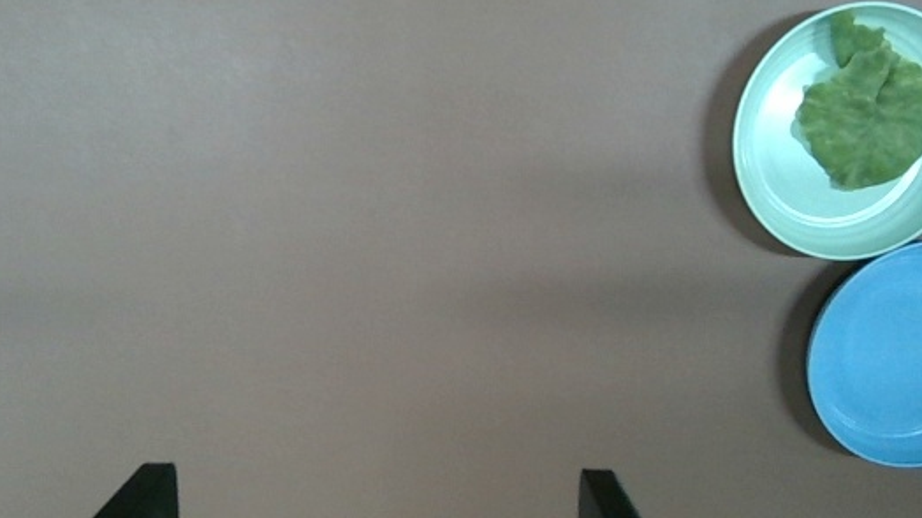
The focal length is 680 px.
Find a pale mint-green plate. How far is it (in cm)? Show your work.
Location: (829, 222)
Opposite edges: (856, 4), (856, 258)
Apparent size = 258 - 4 = 254 px
True size ≈ 19.7 cm
Distance from the camera = focal length × true size / apparent size = 680 × 19.7 / 254 = 52.7 cm
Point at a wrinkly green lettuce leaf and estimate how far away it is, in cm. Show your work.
Location: (864, 117)
Opposite edges: (841, 187), (892, 49)
Apparent size = √((892 - 841)² + (187 - 49)²) = 147 px
True size ≈ 10.9 cm
Distance from the camera = focal length × true size / apparent size = 680 × 10.9 / 147 = 50.4 cm
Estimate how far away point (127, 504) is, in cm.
12.9
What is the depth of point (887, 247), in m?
0.54
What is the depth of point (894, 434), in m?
0.59
